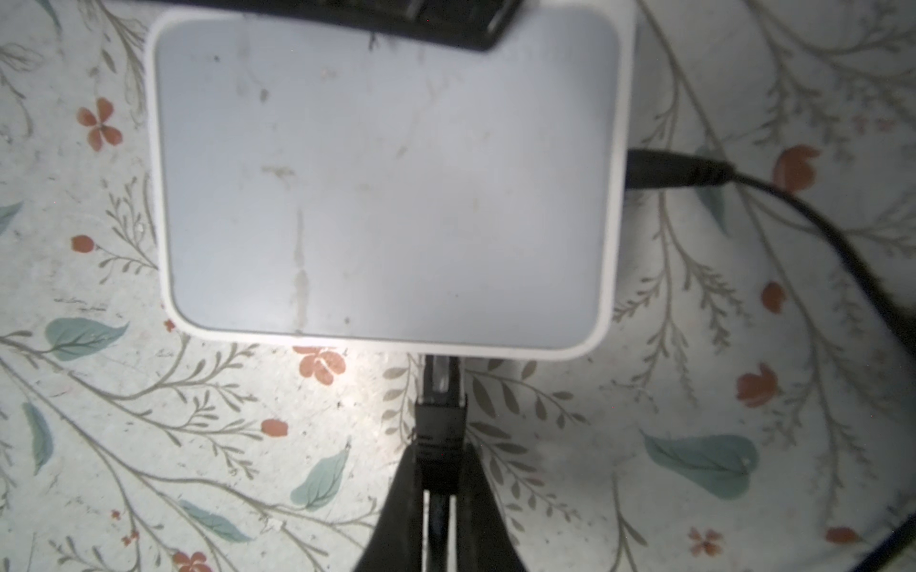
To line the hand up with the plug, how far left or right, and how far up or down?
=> 1 mm to the right and 25 mm up to line up with the plug.
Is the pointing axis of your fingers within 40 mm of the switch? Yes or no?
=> no
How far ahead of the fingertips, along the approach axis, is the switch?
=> 14 mm.
